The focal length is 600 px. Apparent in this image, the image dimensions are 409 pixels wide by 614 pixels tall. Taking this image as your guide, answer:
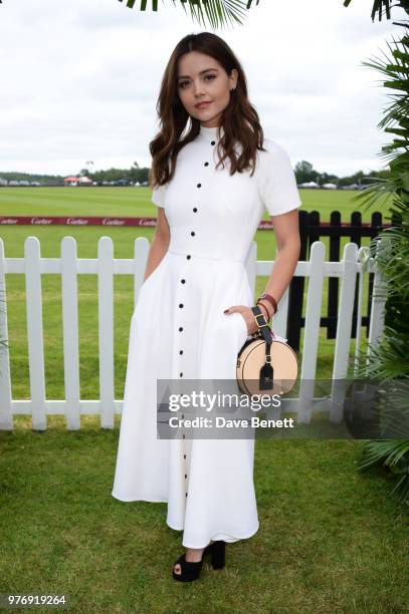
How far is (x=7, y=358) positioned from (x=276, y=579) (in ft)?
7.78

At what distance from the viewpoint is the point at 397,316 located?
3328 mm

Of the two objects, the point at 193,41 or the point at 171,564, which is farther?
the point at 171,564

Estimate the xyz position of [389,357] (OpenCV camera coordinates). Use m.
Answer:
(1.02, 0.28, 3.30)

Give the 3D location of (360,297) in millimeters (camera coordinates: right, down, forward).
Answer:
(1263, -77, 4844)

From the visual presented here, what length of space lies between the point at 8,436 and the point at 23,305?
4782 mm

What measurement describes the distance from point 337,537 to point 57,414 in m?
2.27

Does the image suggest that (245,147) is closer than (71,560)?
Yes

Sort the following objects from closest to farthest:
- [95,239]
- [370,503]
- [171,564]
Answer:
[171,564]
[370,503]
[95,239]

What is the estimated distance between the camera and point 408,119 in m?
3.01

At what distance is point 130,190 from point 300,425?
5782 centimetres

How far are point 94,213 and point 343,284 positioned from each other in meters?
31.9

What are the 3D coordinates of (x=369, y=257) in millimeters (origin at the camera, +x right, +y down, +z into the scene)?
(920, -278, 3334)

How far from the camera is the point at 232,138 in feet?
7.66

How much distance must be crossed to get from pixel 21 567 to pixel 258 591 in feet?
3.45

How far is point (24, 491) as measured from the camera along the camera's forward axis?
3.35 meters

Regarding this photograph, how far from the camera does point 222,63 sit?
2.33 m

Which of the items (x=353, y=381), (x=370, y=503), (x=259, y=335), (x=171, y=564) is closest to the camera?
(x=259, y=335)

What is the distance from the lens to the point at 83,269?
406 centimetres

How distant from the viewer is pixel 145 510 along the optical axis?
125 inches

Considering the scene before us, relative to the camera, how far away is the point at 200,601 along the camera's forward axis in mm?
2461

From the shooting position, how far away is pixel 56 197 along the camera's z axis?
1831 inches

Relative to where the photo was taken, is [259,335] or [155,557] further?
[155,557]
